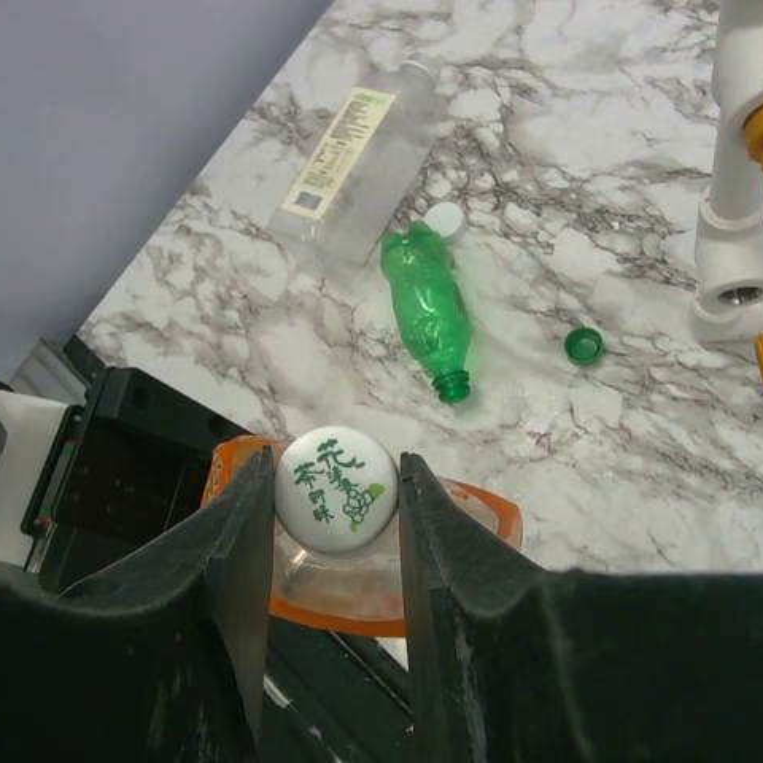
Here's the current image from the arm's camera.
How much reach is still needed along the approach axis to get level with the loose green cap seen at <585, 344> in millimetres? Digits only. 268
Along the approach axis only, how far from the fingertips to the green bottle seen at <425, 310> in millimetres? Digits only. 300
how much distance between gripper fingers and the printed white cap seen at <337, 482>
Give it in millimetres. Digits only. 9
Which way, and how far, should the hand shift sideways to be centered on the loose green cap seen at <585, 344> in millimetres? Digits only. Use signs: + is left. -182
